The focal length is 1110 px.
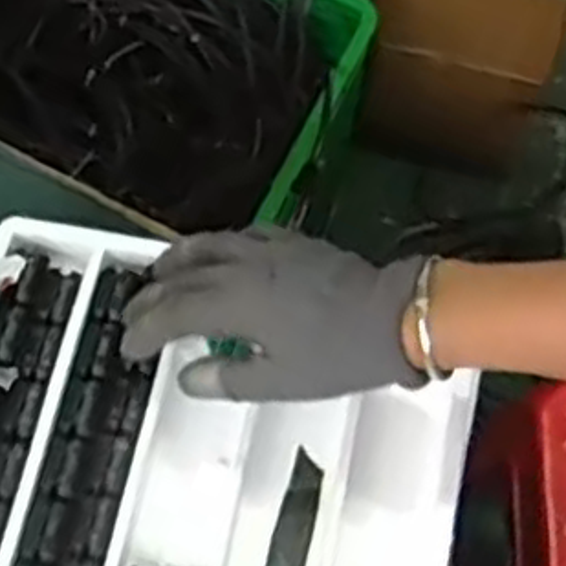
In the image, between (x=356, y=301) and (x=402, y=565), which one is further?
(x=402, y=565)

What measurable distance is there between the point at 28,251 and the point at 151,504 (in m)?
0.174

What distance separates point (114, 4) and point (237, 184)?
0.251 meters

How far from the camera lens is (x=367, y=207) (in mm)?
1651

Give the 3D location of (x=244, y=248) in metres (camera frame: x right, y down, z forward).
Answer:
(-0.021, -0.018, 0.597)

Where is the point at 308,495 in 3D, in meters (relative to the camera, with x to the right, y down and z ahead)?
(0.014, 0.119, 0.616)

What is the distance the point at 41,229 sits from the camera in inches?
26.38

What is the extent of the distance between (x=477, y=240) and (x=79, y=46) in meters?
0.664

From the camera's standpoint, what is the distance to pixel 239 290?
0.552m

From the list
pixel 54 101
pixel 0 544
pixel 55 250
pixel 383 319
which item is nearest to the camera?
pixel 383 319

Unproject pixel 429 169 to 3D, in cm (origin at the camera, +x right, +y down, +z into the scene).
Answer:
(21.8, -16.8, 168.5)

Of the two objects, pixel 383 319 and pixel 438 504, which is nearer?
pixel 383 319

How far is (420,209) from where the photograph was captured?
1.659m

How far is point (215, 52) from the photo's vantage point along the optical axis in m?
1.329

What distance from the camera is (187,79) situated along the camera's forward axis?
1.324 m

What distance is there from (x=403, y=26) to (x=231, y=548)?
99.2cm

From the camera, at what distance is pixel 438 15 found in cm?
143.6

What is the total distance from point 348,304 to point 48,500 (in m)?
0.202

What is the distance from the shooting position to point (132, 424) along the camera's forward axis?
621mm

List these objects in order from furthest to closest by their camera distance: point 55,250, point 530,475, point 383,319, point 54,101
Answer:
1. point 54,101
2. point 530,475
3. point 55,250
4. point 383,319

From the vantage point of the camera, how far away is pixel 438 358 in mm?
532

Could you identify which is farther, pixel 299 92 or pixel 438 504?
pixel 299 92

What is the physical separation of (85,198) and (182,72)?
0.603m
